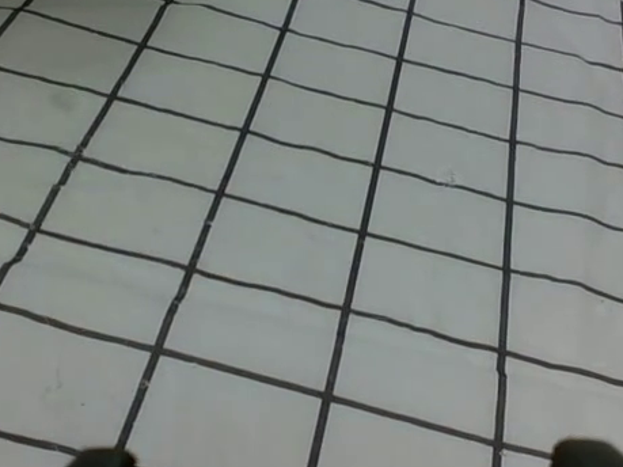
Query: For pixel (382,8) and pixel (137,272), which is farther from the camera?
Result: Pixel (382,8).
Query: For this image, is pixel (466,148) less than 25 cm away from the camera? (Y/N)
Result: N
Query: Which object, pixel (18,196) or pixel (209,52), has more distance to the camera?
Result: Pixel (209,52) sits farther back.
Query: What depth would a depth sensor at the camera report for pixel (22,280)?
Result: 34.9 cm.
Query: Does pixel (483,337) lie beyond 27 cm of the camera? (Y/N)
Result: Y
